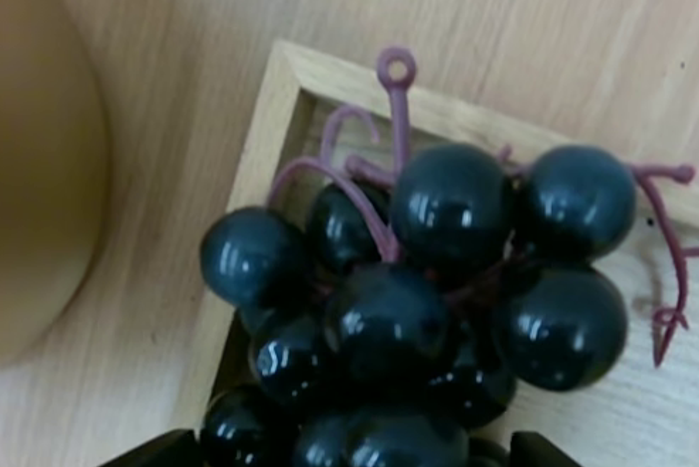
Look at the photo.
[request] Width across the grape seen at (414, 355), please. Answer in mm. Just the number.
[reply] 18
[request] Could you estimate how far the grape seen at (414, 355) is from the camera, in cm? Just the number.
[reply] 8.6
